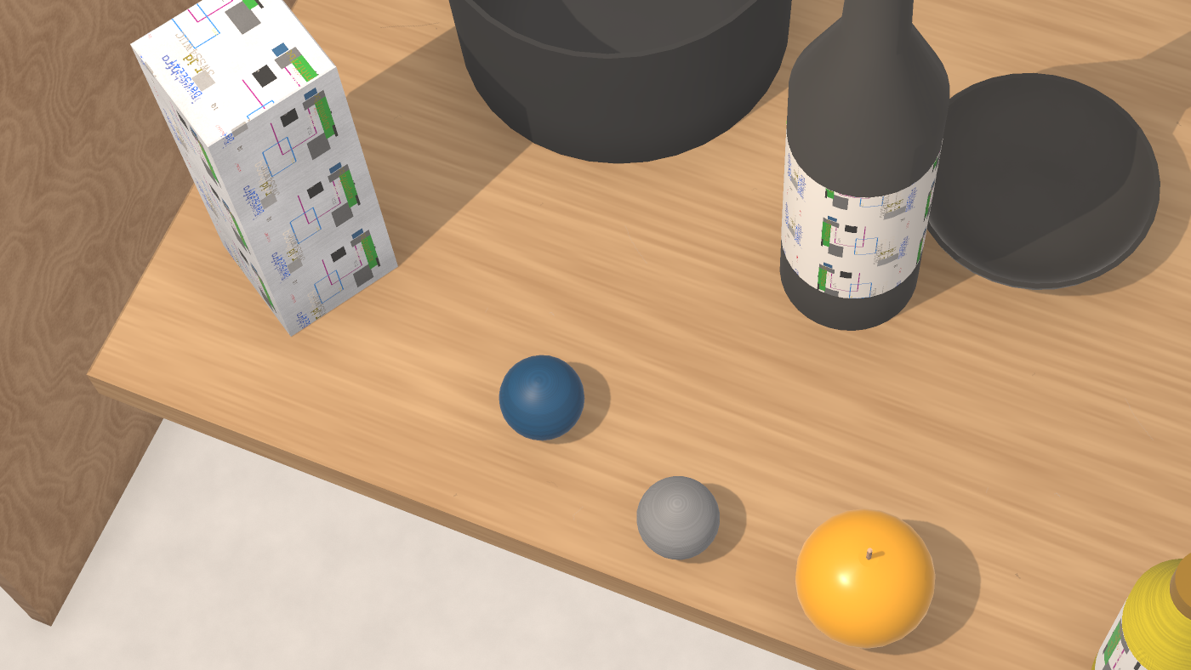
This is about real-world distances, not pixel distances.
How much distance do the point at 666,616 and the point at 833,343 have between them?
763 mm

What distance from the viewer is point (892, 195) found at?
3.364 feet

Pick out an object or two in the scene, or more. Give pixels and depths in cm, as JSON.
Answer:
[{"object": "bowl", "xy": [1041, 182], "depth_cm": 118.7}, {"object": "box", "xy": [270, 152], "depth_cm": 102.5}]

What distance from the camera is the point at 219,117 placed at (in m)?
0.994

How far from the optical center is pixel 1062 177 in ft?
3.896

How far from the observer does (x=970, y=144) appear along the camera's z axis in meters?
1.193

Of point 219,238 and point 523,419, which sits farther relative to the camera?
point 219,238

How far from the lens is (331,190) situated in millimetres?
1085

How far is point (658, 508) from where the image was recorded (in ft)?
3.539

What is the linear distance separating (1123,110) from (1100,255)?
3.26 inches

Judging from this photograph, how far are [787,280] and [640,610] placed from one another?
77.8 centimetres

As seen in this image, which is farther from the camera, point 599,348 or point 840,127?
point 599,348

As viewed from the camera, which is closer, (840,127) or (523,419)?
(840,127)

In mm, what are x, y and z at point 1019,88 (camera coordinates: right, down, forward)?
(236, -137, 1187)

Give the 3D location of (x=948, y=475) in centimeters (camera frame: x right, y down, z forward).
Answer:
(18.6, 7.4, 112.1)

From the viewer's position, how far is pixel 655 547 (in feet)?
3.563

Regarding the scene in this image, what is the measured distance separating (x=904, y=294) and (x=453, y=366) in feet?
0.810

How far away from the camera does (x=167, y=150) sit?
1.800m
